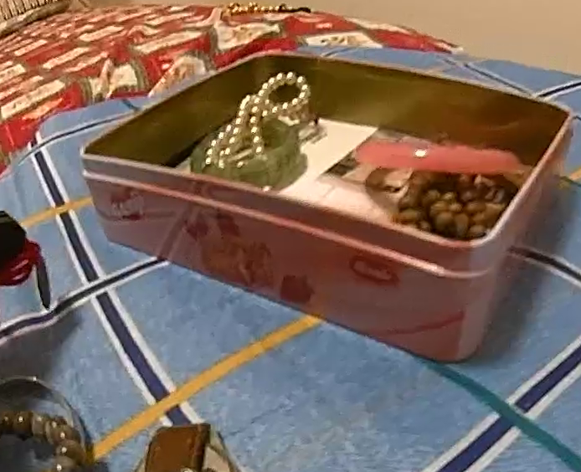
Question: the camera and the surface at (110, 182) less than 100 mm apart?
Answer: no

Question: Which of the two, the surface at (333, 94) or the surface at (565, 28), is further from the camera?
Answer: the surface at (565, 28)

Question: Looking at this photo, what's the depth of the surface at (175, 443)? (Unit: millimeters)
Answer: 137 mm

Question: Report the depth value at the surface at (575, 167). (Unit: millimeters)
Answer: 260 mm

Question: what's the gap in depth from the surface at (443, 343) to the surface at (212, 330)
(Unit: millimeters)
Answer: 31 mm

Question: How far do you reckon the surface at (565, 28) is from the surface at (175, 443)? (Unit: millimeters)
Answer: 1421 mm

